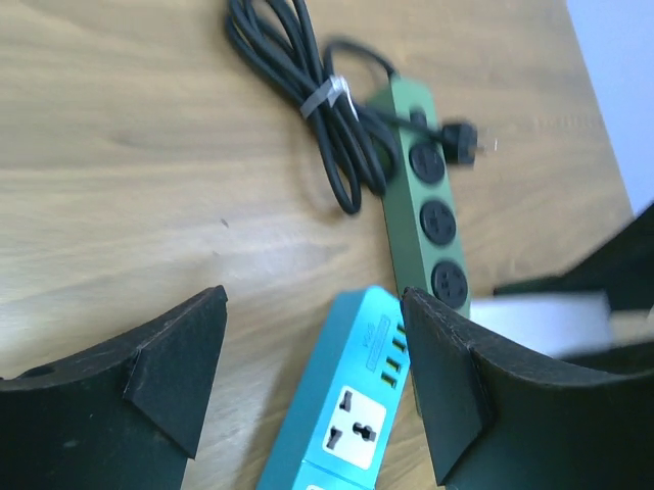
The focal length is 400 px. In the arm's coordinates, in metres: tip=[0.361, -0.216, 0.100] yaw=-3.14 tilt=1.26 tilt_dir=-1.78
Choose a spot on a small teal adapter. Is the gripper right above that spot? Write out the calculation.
Small teal adapter: pixel (334, 433)
Spot straight below the gripper: (234, 320)
Offset right in the picture ≈ 0.050 m
Offset up in the picture ≈ -0.057 m
Picture right, in the arm's axes = (cos(yaw), sin(yaw)) = (cos(-3.14), sin(-3.14)) = (-1.000, -0.002)
Picture up, in the arm's axes = (-sin(yaw), cos(yaw)) = (0.002, -1.000)
Move = offset right × picture right + offset up × picture up = 0.050 × (-1.000, -0.002) + (-0.057) × (0.002, -1.000) = (-0.050, 0.057) m
New position = tip + move = (0.361, -0.216) + (-0.050, 0.057) = (0.311, -0.159) m
Distance to move = √((-0.050)² + 0.057²) = 0.076 m
Lined up (within 0.02 m)? 0.076 ≥ 0.02, so no
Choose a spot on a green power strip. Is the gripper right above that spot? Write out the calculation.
Green power strip: pixel (419, 201)
Spot straight below the gripper: (234, 320)
Offset right in the picture ≈ 0.116 m
Offset up in the picture ≈ 0.087 m
Picture right, in the arm's axes = (cos(yaw), sin(yaw)) = (cos(-3.14), sin(-3.14)) = (-1.000, -0.002)
Picture up, in the arm's axes = (-sin(yaw), cos(yaw)) = (0.002, -1.000)
Move = offset right × picture right + offset up × picture up = 0.116 × (-1.000, -0.002) + 0.087 × (0.002, -1.000) = (-0.116, -0.087) m
New position = tip + move = (0.361, -0.216) + (-0.116, -0.087) = (0.245, -0.303) m
Distance to move = √((-0.116)² + (-0.087)²) = 0.145 m
Lined up (within 0.02 m)? 0.145 ≥ 0.02, so no
